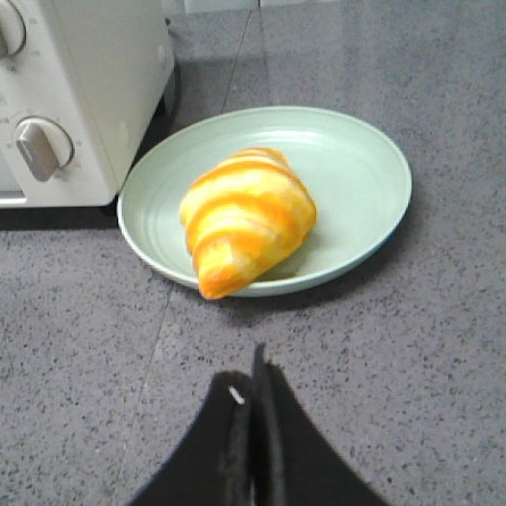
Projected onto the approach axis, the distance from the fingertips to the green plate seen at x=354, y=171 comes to 0.30 metres.
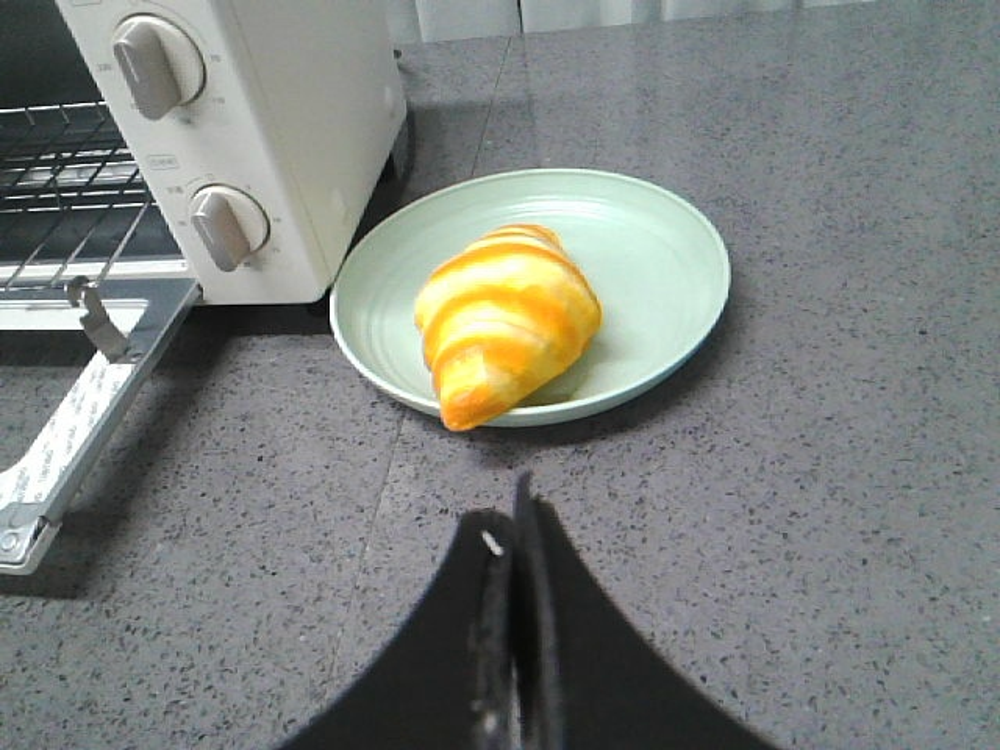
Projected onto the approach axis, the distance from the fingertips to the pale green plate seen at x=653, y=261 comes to 0.30 metres.
